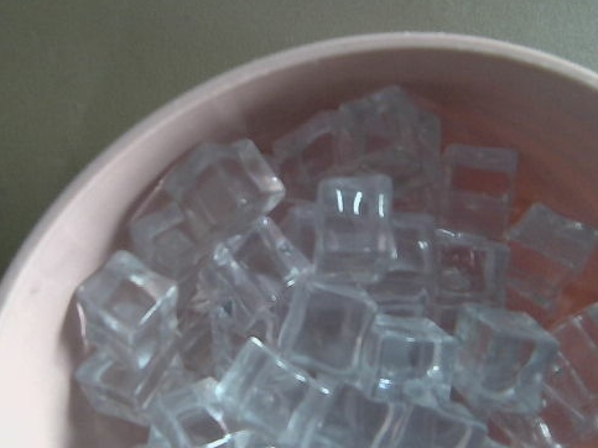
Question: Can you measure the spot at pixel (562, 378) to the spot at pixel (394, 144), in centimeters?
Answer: 9.4 cm

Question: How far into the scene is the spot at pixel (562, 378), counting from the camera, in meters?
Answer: 0.186 m

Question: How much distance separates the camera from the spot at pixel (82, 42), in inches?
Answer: 8.2 in

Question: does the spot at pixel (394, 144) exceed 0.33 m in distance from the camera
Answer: nope

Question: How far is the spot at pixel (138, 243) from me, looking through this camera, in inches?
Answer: 6.4 in

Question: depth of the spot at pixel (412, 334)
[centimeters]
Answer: 16.9 cm

